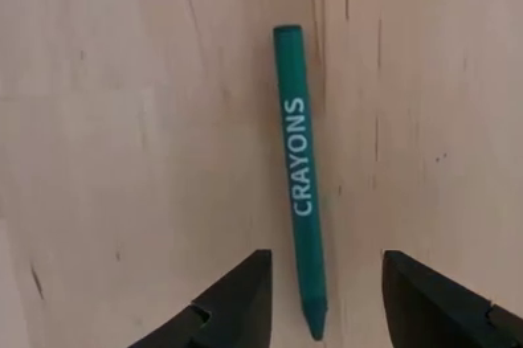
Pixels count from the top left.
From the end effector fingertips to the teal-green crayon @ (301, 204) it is 2.0 cm.
